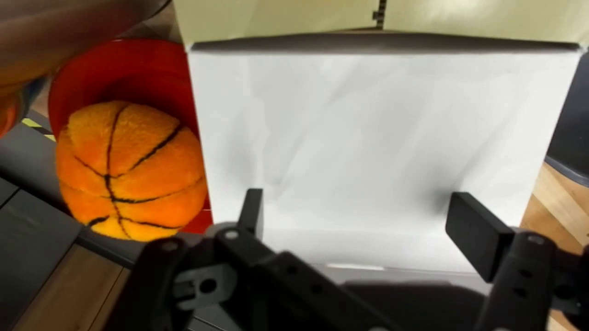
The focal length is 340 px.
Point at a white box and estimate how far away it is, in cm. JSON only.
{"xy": [365, 123], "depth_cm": 14.6}
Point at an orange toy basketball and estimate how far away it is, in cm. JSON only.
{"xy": [129, 156], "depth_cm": 28.1}
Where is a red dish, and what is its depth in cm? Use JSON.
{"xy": [131, 70], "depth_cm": 31.0}
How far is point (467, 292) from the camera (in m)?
0.093
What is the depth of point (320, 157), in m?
0.156
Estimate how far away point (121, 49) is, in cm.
29.4
